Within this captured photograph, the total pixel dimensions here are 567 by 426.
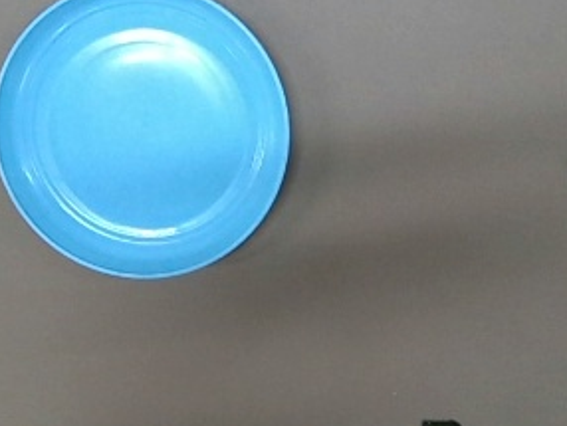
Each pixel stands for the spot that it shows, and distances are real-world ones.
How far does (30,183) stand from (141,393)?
17.5 cm

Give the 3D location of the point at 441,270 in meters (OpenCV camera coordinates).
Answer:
(0.107, 0.039, 0.539)

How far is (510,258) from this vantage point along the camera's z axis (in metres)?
0.534

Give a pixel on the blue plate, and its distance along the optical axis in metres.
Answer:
(143, 131), 0.517 metres

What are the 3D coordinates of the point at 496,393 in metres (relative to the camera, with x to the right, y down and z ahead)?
(0.149, 0.126, 0.560)

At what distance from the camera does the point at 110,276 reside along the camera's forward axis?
0.551 metres

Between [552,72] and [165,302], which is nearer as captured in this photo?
[552,72]

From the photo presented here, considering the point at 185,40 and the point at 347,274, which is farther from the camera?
the point at 347,274

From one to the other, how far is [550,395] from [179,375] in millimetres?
263

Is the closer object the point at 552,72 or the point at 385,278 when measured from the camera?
the point at 552,72

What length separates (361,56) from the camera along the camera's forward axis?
0.503m

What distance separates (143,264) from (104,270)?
27 millimetres

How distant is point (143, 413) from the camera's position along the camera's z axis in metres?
0.577

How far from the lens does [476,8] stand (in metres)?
0.492

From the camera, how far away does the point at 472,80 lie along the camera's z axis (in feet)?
1.654

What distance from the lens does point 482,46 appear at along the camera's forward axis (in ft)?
1.635

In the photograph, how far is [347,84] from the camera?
508mm

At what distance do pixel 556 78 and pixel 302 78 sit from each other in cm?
16.5
